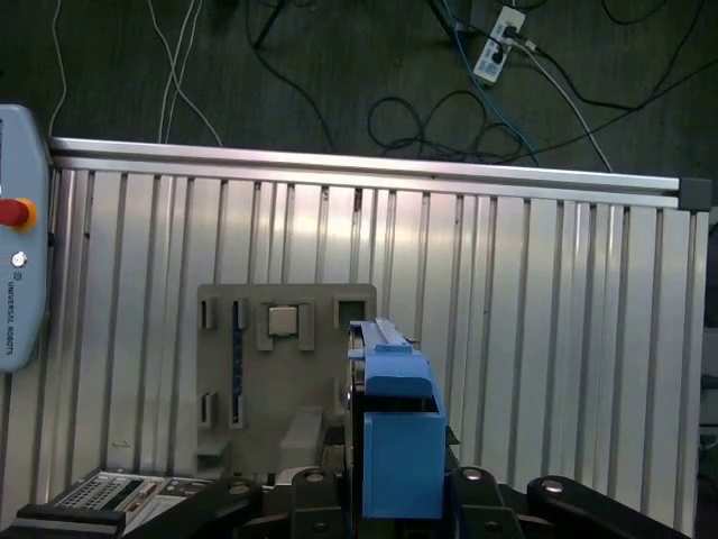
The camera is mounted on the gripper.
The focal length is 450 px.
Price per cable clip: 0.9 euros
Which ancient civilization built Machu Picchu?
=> Machu Picchu was built by the Inca.
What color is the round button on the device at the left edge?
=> The round button is red.
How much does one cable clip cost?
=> 0.9 euros.
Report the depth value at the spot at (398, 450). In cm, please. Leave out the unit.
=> 11
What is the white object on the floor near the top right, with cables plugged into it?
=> A power strip.
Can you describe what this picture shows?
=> A robot gripper holds a blue part over a ridged metal table with a gray plastic fixture on it, and cables lie on the dark floor beyond.
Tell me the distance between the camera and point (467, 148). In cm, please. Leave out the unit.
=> 137
